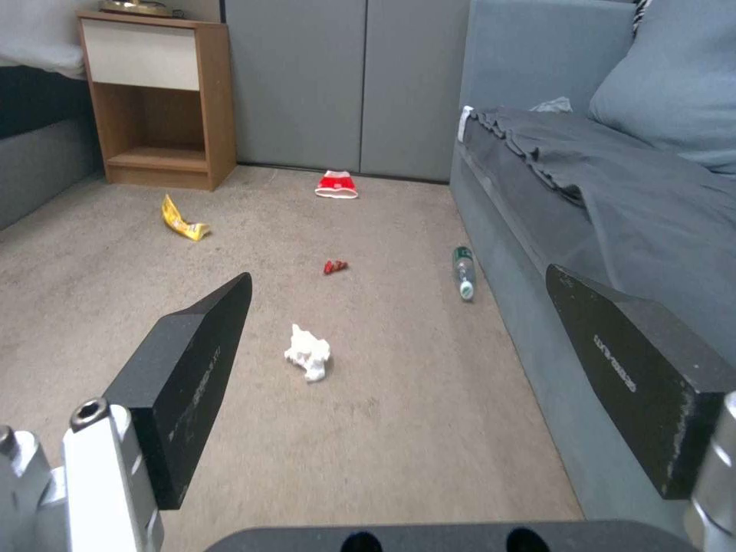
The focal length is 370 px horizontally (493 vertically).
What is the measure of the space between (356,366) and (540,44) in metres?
1.06

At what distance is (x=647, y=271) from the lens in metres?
0.41

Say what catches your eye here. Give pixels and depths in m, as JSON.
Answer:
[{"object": "crumpled tissue", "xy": [308, 351], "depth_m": 0.684}]

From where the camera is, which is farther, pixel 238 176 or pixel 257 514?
pixel 238 176

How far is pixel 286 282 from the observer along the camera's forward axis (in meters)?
0.91

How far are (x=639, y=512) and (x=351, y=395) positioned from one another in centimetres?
41.0

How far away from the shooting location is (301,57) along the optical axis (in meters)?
1.43

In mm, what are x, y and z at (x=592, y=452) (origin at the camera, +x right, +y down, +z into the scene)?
(307, 179, 504)

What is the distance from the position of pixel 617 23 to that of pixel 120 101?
170.8 centimetres

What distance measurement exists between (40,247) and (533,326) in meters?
1.20

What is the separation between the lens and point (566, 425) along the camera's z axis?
1.871 ft

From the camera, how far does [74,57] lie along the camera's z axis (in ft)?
3.72

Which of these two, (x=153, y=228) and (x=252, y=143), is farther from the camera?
(x=252, y=143)

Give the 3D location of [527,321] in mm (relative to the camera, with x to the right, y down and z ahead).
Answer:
(311, 63, 720)

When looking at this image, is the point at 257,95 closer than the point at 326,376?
No

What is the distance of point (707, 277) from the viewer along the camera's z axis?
376 mm

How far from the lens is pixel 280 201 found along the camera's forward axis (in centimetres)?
129.3

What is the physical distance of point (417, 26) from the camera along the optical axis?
1.37 meters
